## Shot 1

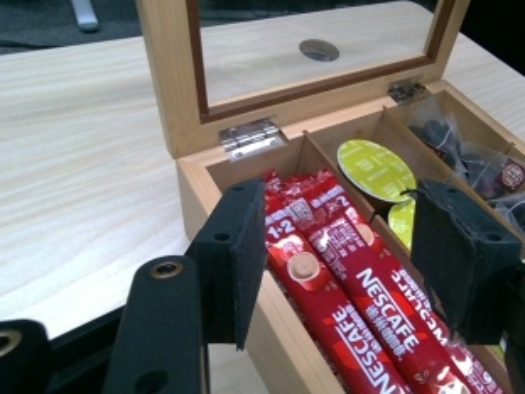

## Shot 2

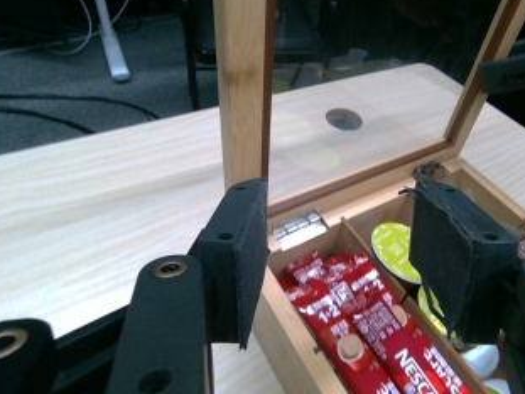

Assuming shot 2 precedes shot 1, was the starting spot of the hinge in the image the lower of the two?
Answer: yes
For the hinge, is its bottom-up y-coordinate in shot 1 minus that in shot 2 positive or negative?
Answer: positive
